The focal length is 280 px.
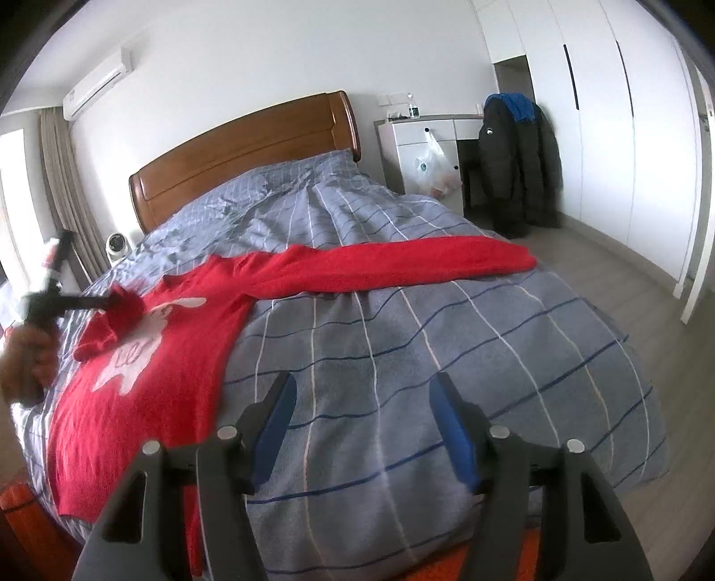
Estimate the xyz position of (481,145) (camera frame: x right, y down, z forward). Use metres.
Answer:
(0.733, -0.983, 1.347)

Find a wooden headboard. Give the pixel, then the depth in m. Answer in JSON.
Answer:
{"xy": [250, 148], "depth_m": 1.482}

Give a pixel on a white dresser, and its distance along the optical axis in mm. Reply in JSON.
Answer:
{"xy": [420, 147], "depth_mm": 1384}

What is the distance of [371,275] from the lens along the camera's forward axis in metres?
0.278

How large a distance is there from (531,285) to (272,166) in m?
1.632

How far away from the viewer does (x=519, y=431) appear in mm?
114

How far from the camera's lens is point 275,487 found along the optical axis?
128 millimetres

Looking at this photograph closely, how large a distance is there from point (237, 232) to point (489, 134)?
4.889 ft

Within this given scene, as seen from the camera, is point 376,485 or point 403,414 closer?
point 376,485

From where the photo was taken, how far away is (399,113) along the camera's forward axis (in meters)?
1.619

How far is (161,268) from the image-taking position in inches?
23.75

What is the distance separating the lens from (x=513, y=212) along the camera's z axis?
1.413 meters

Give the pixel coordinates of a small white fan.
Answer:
(116, 245)

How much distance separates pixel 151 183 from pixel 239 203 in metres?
1.023

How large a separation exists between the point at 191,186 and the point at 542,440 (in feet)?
6.848

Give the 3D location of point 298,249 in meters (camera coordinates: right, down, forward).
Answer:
(-0.091, -0.083, 0.385)

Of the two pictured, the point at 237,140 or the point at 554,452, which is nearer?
the point at 554,452

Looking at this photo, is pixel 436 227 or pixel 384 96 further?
pixel 384 96

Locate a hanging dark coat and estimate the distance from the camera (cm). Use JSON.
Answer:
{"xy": [513, 165], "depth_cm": 128.4}

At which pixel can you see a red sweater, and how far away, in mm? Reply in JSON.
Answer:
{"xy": [178, 357], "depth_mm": 234}

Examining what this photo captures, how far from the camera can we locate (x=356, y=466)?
0.432 feet

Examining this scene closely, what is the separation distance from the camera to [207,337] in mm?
256
